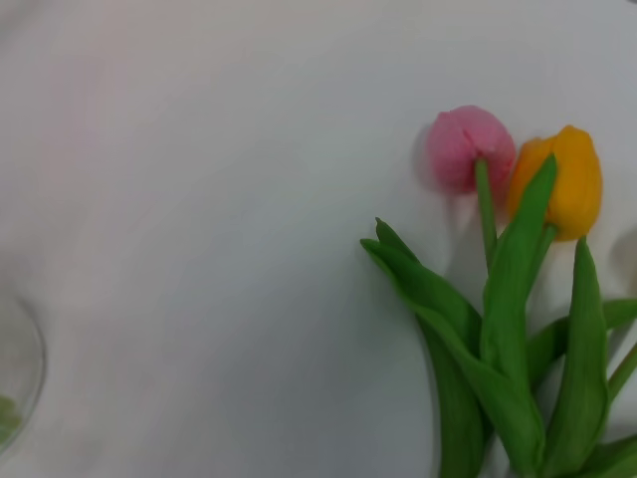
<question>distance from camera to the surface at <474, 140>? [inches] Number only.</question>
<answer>9.5</answer>
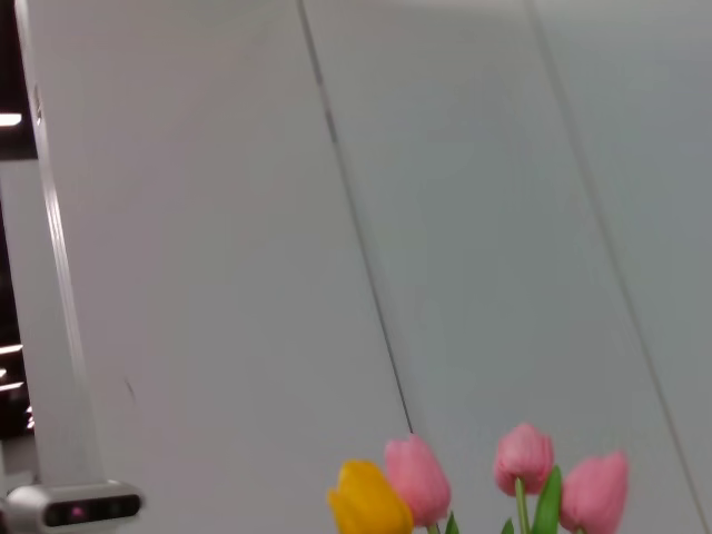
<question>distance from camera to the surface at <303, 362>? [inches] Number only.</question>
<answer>33.3</answer>
